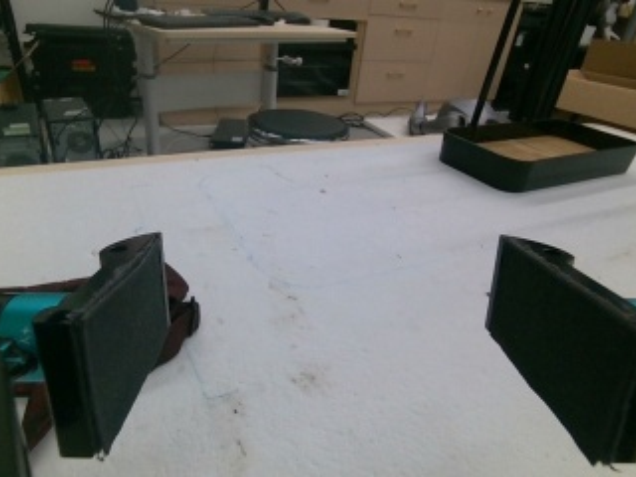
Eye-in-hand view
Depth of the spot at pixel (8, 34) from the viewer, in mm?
approximately 2117 mm
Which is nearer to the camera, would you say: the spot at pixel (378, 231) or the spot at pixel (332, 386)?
the spot at pixel (332, 386)
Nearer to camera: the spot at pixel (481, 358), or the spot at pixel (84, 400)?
the spot at pixel (84, 400)
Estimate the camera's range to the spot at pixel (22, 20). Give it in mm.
approximately 2258 mm
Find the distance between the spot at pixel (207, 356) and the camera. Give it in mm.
approximately 189 mm
